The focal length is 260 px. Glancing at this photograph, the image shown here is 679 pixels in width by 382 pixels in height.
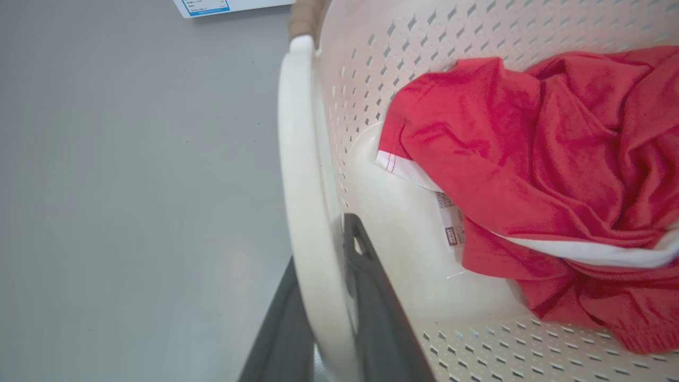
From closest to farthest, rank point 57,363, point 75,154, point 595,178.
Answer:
point 595,178 < point 57,363 < point 75,154

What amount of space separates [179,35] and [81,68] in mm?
175

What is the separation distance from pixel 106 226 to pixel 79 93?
0.798 ft

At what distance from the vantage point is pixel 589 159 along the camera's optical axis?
17.7 centimetres

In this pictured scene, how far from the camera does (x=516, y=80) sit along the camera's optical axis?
0.635 feet

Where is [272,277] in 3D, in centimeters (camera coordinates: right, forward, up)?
(-9.7, 37.5, -10.7)

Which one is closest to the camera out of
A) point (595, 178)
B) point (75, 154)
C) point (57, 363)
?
point (595, 178)

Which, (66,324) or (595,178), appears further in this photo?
(66,324)

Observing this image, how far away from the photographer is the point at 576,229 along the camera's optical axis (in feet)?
0.542

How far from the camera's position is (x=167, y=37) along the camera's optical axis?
450 mm

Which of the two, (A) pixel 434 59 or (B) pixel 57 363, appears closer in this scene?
(A) pixel 434 59

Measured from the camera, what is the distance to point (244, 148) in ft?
1.367

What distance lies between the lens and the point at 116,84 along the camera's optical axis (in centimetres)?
42.5

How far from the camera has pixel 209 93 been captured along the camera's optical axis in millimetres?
432

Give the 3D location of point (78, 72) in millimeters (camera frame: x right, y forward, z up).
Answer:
(-450, 425, 225)

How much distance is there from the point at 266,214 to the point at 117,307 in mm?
238

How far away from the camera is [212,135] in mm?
418

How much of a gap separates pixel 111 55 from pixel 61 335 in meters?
0.451

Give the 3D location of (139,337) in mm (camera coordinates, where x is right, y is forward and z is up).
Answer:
(-270, 342, -183)

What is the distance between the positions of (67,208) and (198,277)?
22.8 cm

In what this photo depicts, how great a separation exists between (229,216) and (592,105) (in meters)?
0.419

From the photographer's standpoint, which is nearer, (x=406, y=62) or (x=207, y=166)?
(x=406, y=62)

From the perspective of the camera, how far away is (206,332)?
351mm
